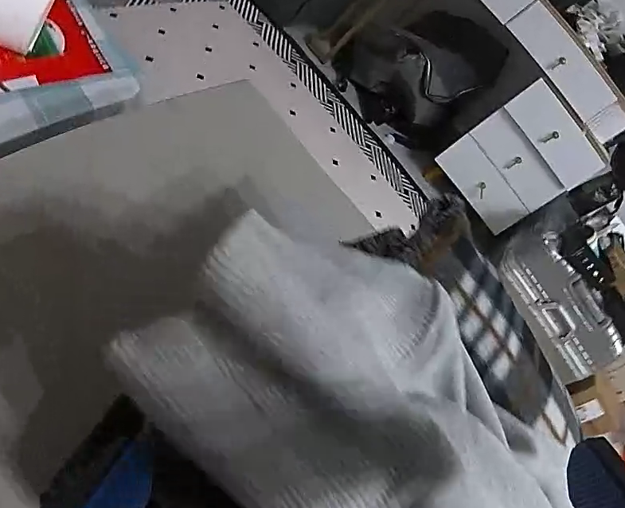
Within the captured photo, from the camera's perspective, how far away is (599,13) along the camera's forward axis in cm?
116.0

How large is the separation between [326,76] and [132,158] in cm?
140.1

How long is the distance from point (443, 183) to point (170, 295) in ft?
4.710

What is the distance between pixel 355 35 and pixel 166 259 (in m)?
1.532

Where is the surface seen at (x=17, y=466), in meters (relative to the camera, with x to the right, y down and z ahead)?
(-0.110, 0.074, 0.144)

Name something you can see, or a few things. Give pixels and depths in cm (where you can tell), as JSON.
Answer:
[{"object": "glass side table", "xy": [64, 95]}, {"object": "dark checked garment", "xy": [485, 308], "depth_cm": 18.6}, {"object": "grey hoodie", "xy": [358, 461]}, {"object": "smooth pale grey worktop", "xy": [39, 254], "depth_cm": 19.3}]

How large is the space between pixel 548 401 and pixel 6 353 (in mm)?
226

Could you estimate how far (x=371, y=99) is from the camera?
155.5cm

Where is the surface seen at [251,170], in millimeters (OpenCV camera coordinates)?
(-40, -54, 314)

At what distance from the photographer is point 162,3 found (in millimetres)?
1192

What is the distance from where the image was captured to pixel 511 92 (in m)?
1.315

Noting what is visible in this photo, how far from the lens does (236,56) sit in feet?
4.210

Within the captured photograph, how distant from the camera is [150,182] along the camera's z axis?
0.253 metres

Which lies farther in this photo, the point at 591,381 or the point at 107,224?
the point at 591,381

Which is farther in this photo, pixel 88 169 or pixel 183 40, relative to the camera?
pixel 183 40

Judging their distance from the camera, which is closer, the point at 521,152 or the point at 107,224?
the point at 107,224

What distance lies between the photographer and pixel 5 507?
132mm

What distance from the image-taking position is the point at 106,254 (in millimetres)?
215
